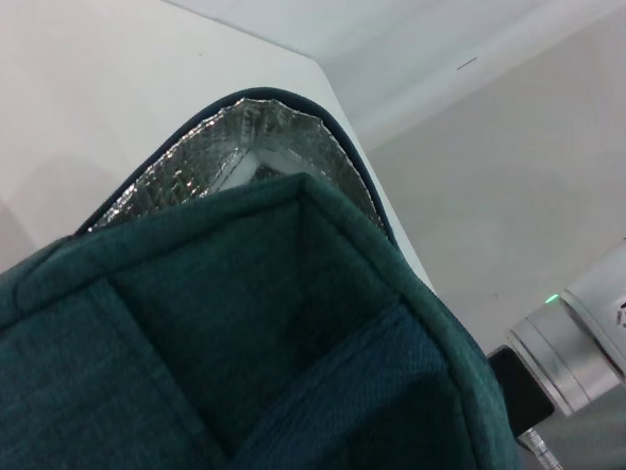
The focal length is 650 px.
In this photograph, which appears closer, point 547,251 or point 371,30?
point 371,30

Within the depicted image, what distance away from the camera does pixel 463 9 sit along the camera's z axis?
0.922 metres

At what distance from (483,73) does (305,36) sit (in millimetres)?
781

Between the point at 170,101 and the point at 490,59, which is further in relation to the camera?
the point at 490,59

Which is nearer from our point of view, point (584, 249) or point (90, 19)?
point (90, 19)

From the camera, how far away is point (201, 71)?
1.823 ft

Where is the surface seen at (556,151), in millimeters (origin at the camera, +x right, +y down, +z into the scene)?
(582, -200, 1569)

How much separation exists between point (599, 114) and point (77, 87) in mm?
1405

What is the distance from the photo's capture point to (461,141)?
1.612 metres

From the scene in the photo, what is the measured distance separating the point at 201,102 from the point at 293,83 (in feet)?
0.780

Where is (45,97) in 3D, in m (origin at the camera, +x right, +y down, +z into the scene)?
(-0.152, -0.078, 0.368)

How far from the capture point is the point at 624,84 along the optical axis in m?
1.502

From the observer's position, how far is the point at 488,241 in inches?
65.11

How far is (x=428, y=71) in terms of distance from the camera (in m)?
1.178

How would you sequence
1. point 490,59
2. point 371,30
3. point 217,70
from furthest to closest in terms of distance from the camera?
point 490,59
point 371,30
point 217,70

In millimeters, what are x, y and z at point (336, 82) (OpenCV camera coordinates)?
(35, -231, 979)

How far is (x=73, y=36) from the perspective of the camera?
418mm

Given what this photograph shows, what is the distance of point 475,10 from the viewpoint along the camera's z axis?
3.121 feet

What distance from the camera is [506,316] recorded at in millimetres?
1688

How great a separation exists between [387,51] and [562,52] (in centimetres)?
75.3

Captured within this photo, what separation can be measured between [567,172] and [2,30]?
1.441 m

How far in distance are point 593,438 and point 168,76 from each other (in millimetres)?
716

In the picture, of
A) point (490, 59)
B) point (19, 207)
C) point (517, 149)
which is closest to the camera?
point (19, 207)
